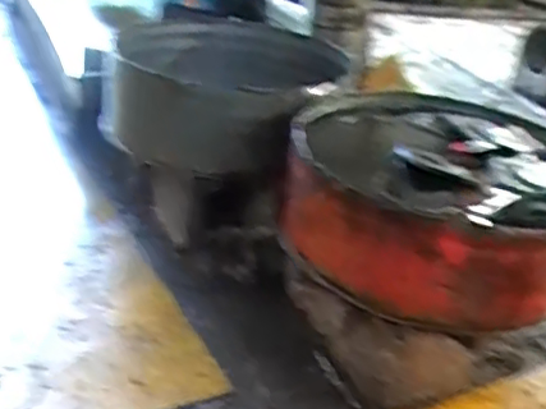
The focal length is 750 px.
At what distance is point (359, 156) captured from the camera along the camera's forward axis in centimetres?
131.7

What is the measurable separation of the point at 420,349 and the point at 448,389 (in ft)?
0.337

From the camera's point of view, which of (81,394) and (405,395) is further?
(405,395)

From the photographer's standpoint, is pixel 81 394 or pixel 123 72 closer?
pixel 81 394

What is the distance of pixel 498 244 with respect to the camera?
106.9cm

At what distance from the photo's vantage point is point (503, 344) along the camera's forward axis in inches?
53.90

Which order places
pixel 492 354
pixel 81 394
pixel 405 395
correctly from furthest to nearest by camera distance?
pixel 492 354 > pixel 405 395 > pixel 81 394

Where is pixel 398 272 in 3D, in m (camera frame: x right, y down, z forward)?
(0.194, 0.106, 1.156)

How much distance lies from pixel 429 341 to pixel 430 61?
1617 millimetres

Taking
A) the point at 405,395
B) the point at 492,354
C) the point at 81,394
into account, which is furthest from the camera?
the point at 492,354

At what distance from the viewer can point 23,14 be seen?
1492mm

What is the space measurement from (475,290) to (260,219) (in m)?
0.531

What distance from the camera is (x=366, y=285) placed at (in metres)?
1.180

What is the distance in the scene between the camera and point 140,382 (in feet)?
3.774

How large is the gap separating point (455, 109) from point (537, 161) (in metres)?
0.204

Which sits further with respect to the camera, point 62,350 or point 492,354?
point 492,354

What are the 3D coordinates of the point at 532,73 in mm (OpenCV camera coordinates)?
(863, -436, 2480)

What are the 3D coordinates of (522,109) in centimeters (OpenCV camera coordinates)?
(83.1, -31.7, 248.6)

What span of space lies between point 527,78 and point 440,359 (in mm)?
1562

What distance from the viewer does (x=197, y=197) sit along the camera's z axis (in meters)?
1.360

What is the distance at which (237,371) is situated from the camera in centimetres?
124.4

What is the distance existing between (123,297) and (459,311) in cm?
56.0

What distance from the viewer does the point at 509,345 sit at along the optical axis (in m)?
1.372
